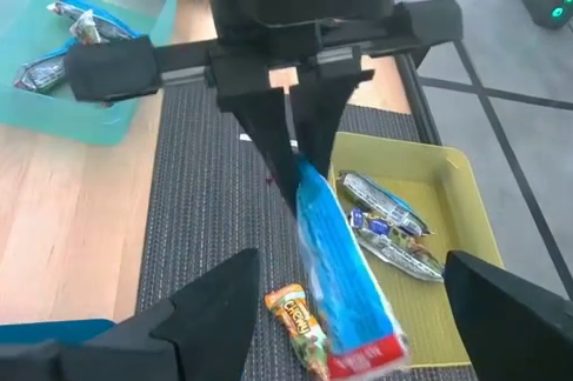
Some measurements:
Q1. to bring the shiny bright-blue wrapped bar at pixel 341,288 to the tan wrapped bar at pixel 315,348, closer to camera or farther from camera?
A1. farther

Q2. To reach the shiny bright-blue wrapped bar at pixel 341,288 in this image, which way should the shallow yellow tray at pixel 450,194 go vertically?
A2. down

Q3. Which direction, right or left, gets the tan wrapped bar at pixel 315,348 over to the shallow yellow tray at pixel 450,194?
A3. right

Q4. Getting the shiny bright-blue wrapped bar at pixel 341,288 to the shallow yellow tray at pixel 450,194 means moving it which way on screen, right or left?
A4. right

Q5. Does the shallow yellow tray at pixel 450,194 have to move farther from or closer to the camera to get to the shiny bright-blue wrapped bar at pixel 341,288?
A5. closer

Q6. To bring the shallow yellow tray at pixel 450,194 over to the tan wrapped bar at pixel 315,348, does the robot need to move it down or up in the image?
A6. down

